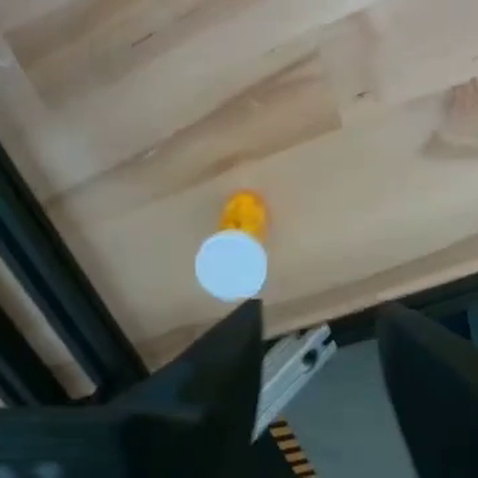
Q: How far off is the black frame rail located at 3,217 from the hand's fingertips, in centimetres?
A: About 16.9 cm
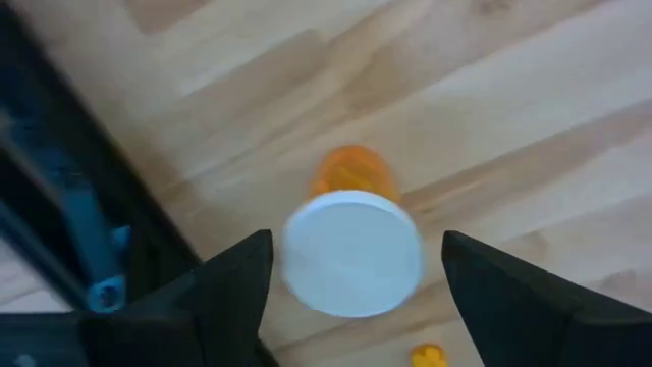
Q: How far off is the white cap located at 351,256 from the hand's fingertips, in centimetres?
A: About 0.6 cm
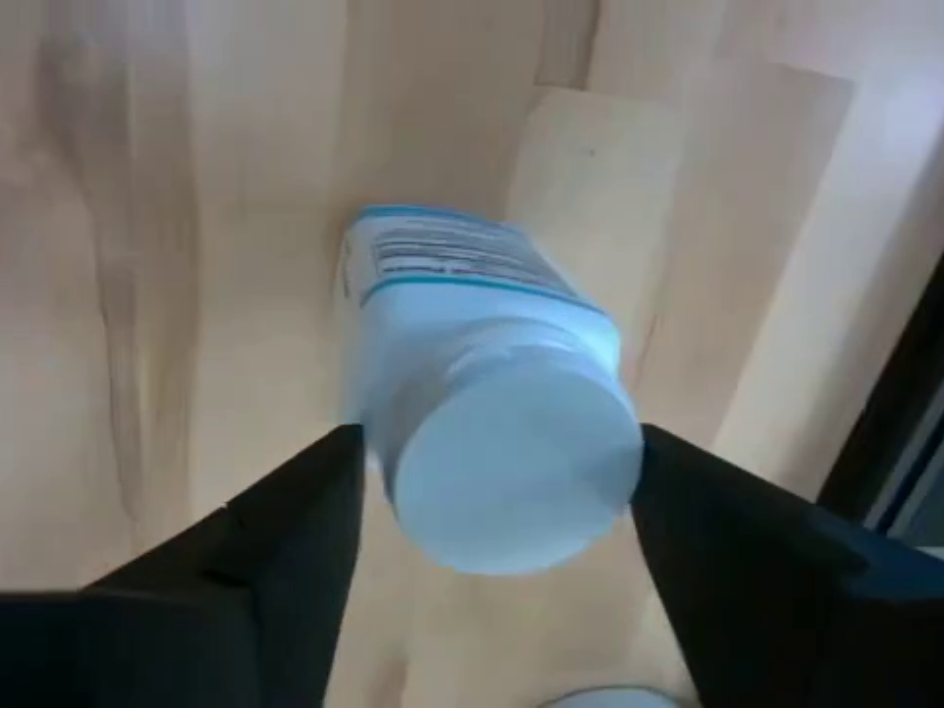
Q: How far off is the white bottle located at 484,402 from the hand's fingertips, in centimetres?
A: About 2.4 cm
